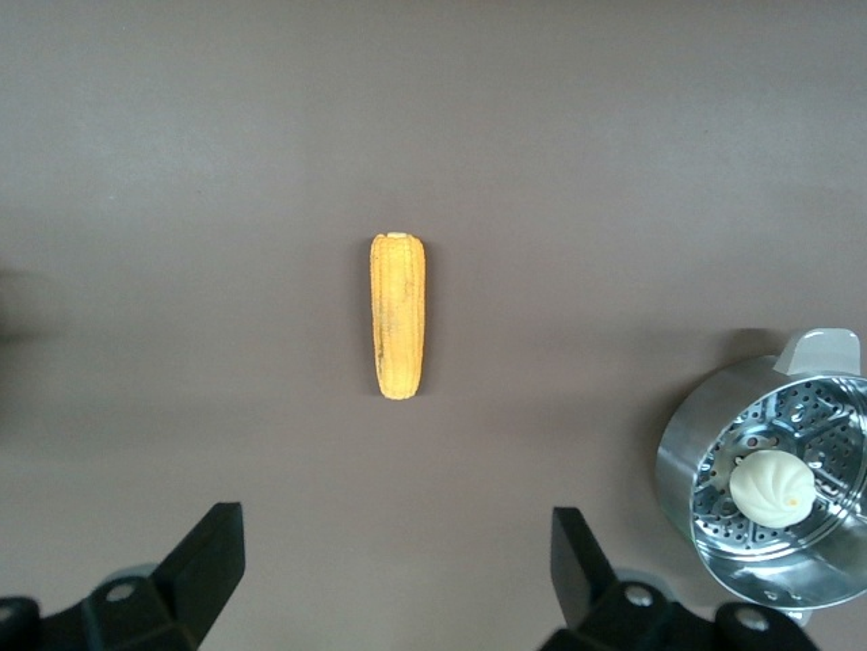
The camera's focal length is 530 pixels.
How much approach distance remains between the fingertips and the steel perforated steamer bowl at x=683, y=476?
Around 0.317 m forward.

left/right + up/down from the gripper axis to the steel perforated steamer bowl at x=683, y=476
Go 0.248 m right and 0.119 m down.

